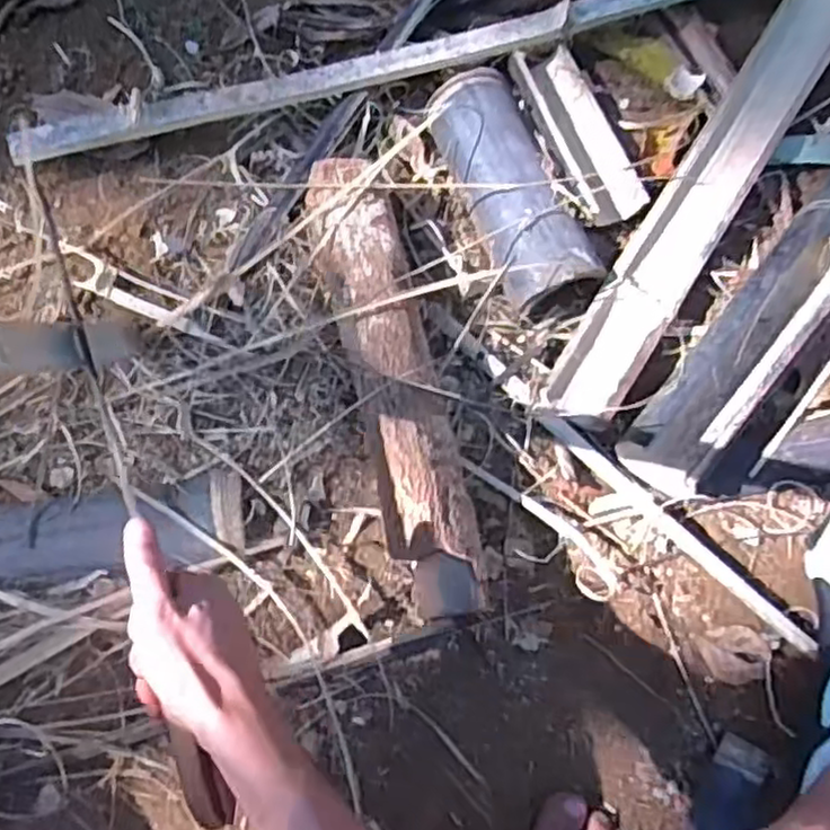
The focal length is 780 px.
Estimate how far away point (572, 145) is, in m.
0.773
